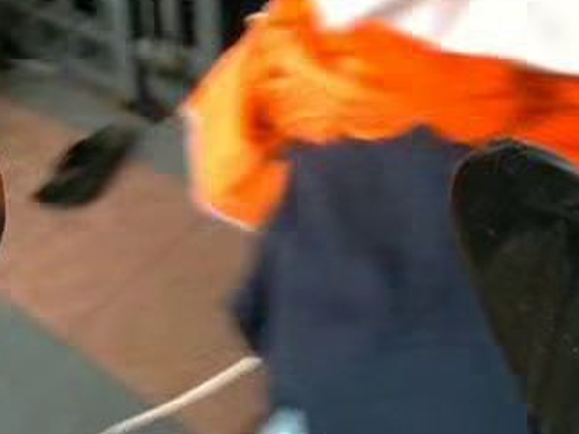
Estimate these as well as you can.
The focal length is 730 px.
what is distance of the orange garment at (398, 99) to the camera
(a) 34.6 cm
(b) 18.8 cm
a
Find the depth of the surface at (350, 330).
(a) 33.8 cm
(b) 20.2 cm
a
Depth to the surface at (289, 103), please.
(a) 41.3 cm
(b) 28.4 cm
a
